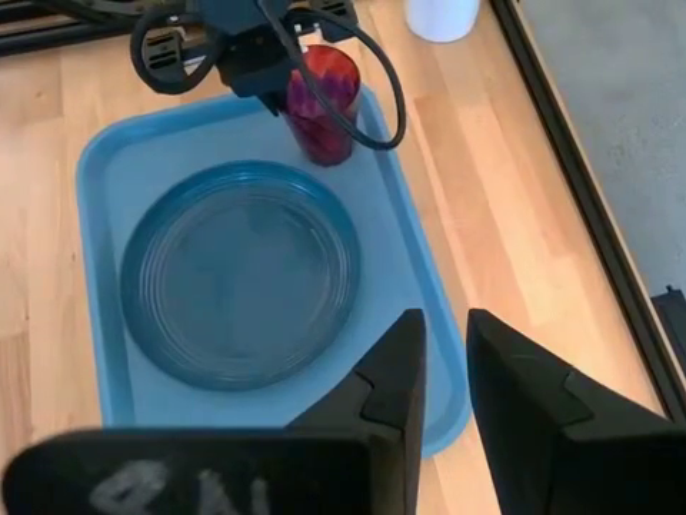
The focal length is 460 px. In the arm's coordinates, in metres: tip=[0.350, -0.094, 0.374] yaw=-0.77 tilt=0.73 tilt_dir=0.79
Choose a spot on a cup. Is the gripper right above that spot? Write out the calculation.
Cup: pixel (326, 142)
Where the gripper would land: (400, 414)
Gap right in the picture: about -0.086 m
Gap up in the picture: about 0.286 m
Picture right, in the arm's axes = (cos(yaw), sin(yaw)) = (cos(-0.77), sin(-0.77)) = (0.718, -0.696)
Picture up, in the arm's axes = (-sin(yaw), cos(yaw)) = (0.696, 0.718)
Move = gap right * picture right + gap up * picture up = -0.086 * (0.718, -0.696) + 0.286 * (0.696, 0.718) = (0.137, 0.265) m
Goal = tip + move = (0.350, -0.094) + (0.137, 0.265) = (0.487, 0.171) m
Length of the move = sqrt(0.137^2 + 0.265^2) = 0.298 m
Lined up (within 0.02 m)? 0.298 >= 0.02, so no
